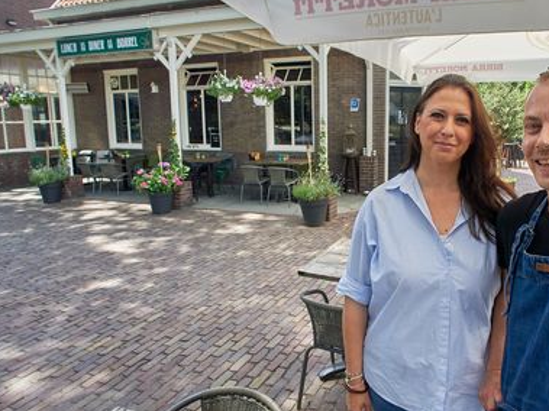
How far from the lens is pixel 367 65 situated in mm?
11425

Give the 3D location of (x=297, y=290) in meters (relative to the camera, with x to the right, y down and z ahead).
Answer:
(0.29, 1.00, 5.74)

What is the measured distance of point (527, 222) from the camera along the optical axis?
4.29 feet

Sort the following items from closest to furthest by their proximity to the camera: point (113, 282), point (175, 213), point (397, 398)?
point (397, 398), point (113, 282), point (175, 213)

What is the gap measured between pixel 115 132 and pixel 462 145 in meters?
15.9

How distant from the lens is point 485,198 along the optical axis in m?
1.61

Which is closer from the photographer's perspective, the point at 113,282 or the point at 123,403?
the point at 123,403

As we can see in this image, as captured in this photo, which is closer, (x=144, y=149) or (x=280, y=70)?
(x=280, y=70)

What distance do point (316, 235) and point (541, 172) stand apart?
7.27m

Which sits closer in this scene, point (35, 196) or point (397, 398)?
point (397, 398)

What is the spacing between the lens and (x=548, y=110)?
1.15m

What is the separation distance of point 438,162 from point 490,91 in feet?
72.9

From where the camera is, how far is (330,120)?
1212cm

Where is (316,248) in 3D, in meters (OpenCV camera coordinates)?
(0.66, 0.66, 7.50)

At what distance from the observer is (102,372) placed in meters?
4.14

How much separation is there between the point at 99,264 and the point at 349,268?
20.1 ft

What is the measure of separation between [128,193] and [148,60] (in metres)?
3.90

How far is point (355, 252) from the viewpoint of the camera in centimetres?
180

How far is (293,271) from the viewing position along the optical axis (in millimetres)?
6490

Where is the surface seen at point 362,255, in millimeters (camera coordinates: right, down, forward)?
(328, 185, 1781)

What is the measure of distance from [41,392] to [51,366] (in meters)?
0.44

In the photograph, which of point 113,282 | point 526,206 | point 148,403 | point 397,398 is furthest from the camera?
point 113,282

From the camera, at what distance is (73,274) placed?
6.88m
